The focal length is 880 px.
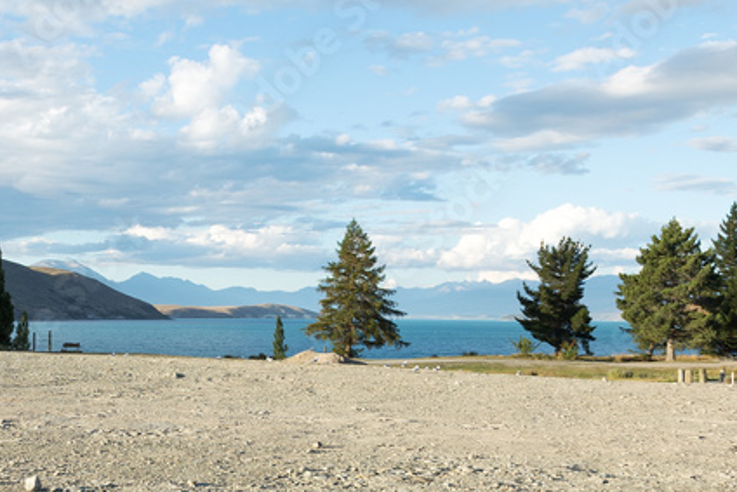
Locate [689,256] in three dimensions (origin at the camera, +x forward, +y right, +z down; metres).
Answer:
(62.65, 20.44, 0.97)

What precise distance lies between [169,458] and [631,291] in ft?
193

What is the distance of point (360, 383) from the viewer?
26.0 meters

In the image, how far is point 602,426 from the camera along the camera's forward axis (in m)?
17.1

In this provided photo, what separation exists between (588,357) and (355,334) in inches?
607

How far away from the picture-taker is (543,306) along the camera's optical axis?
70059 millimetres

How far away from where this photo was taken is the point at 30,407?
1624 centimetres

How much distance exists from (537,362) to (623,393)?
1044 inches

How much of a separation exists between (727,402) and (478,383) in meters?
7.38

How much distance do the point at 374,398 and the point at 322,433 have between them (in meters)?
6.90

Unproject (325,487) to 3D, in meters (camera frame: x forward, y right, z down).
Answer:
(9.91, -0.51, 2.76)

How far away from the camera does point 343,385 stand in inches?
987

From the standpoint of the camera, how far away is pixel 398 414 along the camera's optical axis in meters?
17.9

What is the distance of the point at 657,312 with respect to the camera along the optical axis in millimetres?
62612

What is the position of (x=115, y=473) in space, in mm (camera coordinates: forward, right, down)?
(10007, -3014, 2726)

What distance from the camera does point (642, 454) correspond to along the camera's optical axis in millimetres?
13612

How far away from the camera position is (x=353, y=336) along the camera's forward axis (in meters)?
63.4

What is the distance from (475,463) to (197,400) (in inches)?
341
